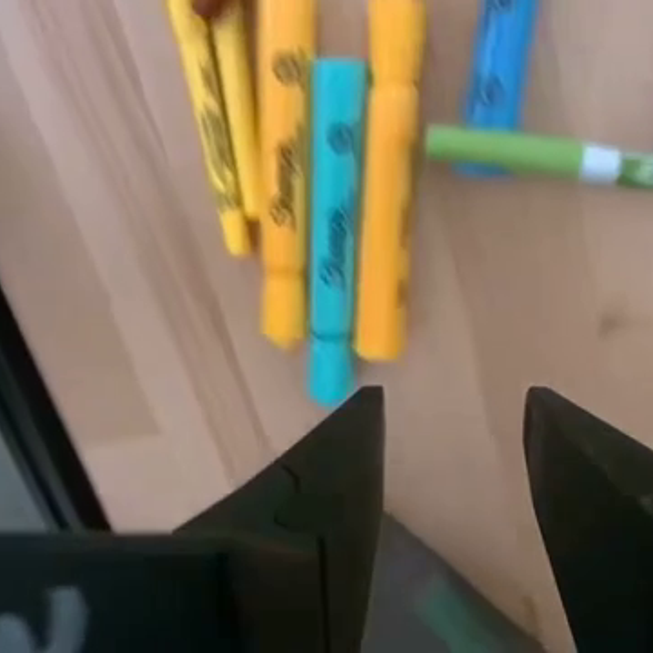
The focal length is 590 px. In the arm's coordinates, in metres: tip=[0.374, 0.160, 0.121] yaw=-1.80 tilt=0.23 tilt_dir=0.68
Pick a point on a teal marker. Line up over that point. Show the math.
Teal marker: pixel (338, 73)
Where the gripper would land: (487, 305)
Gap right in the picture ≈ -0.049 m
Gap up in the picture ≈ 0.080 m
Picture right, in the arm's axes = (cos(yaw), sin(yaw)) = (cos(-1.80), sin(-1.80)) = (-0.227, -0.974)
Picture up, in the arm's axes = (-sin(yaw), cos(yaw)) = (0.974, -0.227)
Move = gap right × picture right + gap up × picture up = -0.049 × (-0.227, -0.974) + 0.080 × (0.974, -0.227) = (0.089, 0.030) m
New position = tip + move = (0.374, 0.160) + (0.089, 0.030) = (0.463, 0.190) m
Distance to move = √(0.089² + 0.030²) = 0.094 m
Lined up before the move (within 0.02 m)? 0.094 ≥ 0.02, so no
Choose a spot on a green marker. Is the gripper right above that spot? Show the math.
Green marker: pixel (523, 153)
Where the gripper would land: (487, 305)
Gap right in the picture ≈ 0.010 m
Gap up in the picture ≈ 0.054 m
Picture right, in the arm's axes = (cos(yaw), sin(yaw)) = (cos(-1.80), sin(-1.80)) = (-0.227, -0.974)
Picture up, in the arm's axes = (-sin(yaw), cos(yaw)) = (0.974, -0.227)
Move = gap right × picture right + gap up × picture up = 0.010 × (-0.227, -0.974) + 0.054 × (0.974, -0.227) = (0.050, -0.022) m
New position = tip + move = (0.374, 0.160) + (0.050, -0.022) = (0.424, 0.138) m
Distance to move = √(0.050² + (-0.022)²) = 0.055 m
Lined up (within 0.02 m)? 0.055 ≥ 0.02, so no
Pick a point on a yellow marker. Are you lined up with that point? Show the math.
Yellow marker: pixel (394, 62)
Where the gripper would land: (487, 305)
Gap right in the picture ≈ -0.032 m
Gap up in the picture ≈ 0.083 m
Picture right, in the arm's axes = (cos(yaw), sin(yaw)) = (cos(-1.80), sin(-1.80)) = (-0.227, -0.974)
Picture up, in the arm's axes = (-sin(yaw), cos(yaw)) = (0.974, -0.227)
Move = gap right × picture right + gap up × picture up = -0.032 × (-0.227, -0.974) + 0.083 × (0.974, -0.227) = (0.088, 0.012) m
New position = tip + move = (0.374, 0.160) + (0.088, 0.012) = (0.462, 0.172) m
Distance to move = √(0.088² + 0.012²) = 0.089 m
Lined up (within 0.02 m)? 0.089 ≥ 0.02, so no
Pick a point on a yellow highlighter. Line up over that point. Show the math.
Yellow highlighter: pixel (193, 35)
Where the gripper would land: (487, 305)
Gap right in the picture ≈ -0.102 m
Gap up in the picture ≈ 0.095 m
Picture right, in the arm's axes = (cos(yaw), sin(yaw)) = (cos(-1.80), sin(-1.80)) = (-0.227, -0.974)
Picture up, in the arm's axes = (-sin(yaw), cos(yaw)) = (0.974, -0.227)
Move = gap right × picture right + gap up × picture up = -0.102 × (-0.227, -0.974) + 0.095 × (0.974, -0.227) = (0.116, 0.078) m
New position = tip + move = (0.374, 0.160) + (0.116, 0.078) = (0.490, 0.238) m
Distance to move = √(0.116² + 0.078²) = 0.140 m
Lined up before the move (within 0.02 m)? 0.140 ≥ 0.02, so no
